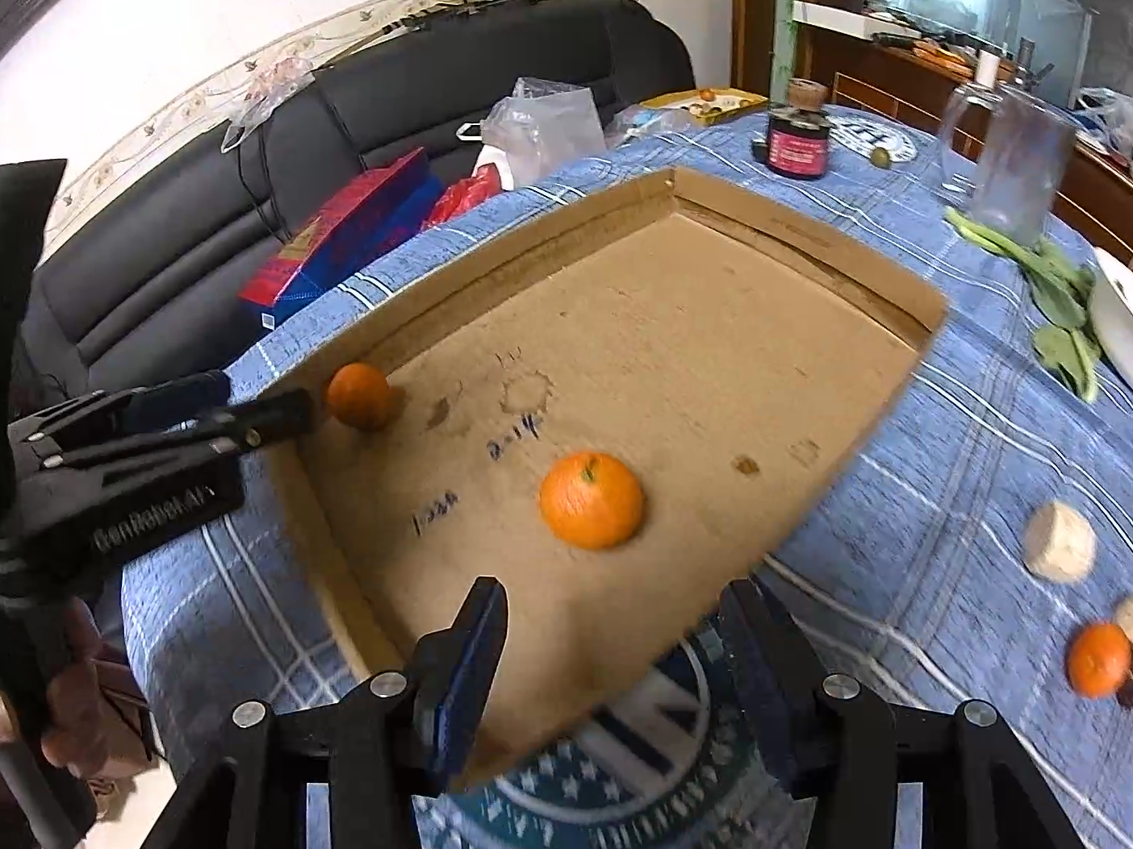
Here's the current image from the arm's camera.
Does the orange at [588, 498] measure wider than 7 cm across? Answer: No
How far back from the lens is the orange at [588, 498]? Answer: Close to 16.5 cm.
